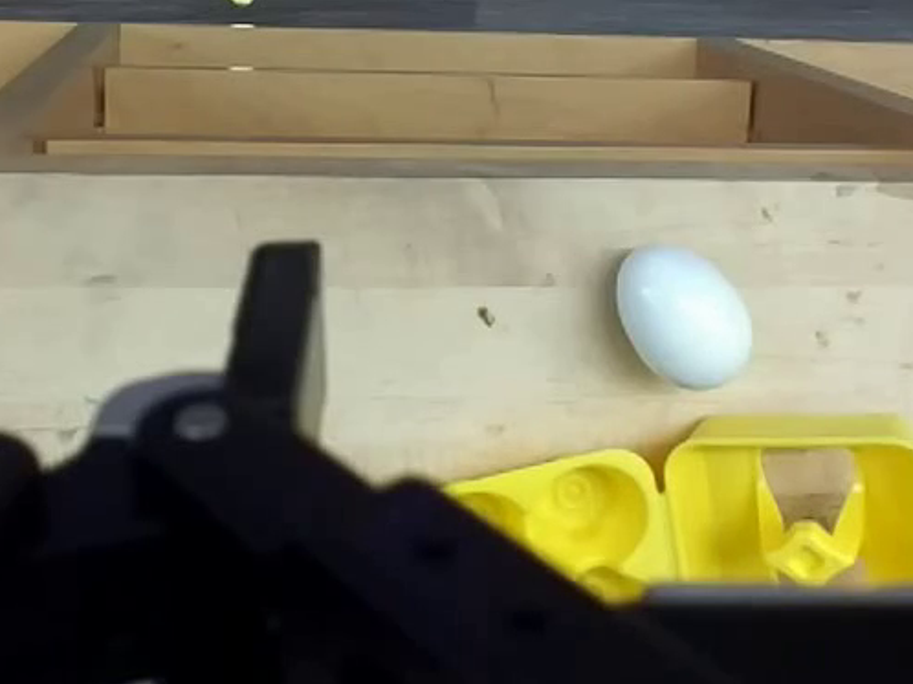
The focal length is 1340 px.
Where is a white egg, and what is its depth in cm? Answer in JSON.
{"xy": [677, 299], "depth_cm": 52.0}
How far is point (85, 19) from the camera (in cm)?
153.1
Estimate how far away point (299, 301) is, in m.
0.139
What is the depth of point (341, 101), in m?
1.311
